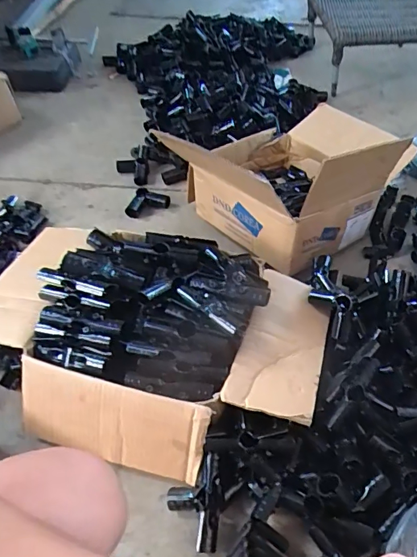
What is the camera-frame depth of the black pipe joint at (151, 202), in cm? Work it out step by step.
Opposite edges: (124, 211), (169, 197)
Real span across the view ≈ 11.4 cm
Span in the image = √((169 - 124)² + (211 - 197)²) = 47 px
Focal length ≈ 460 px
Distance from the camera = focal length · real span / span in the image = 460 · 11.4 / 47 = 111.6 cm
